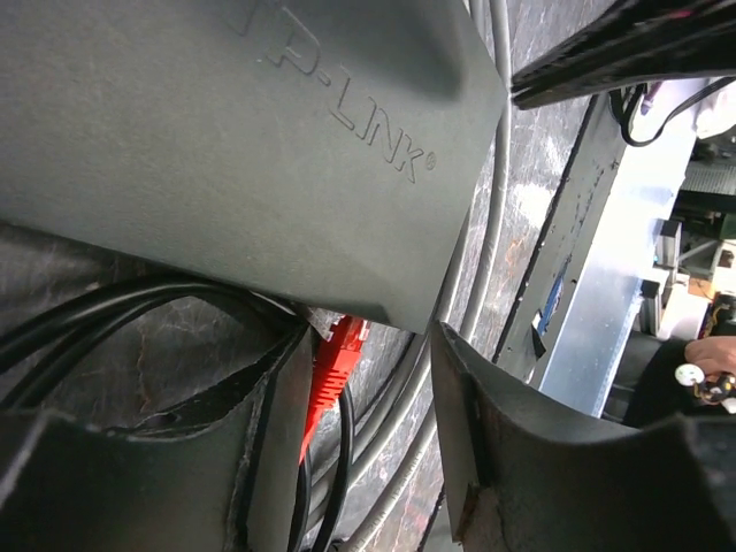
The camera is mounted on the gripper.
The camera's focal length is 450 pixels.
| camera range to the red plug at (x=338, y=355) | 144mm. |
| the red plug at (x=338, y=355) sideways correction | 10mm left. |
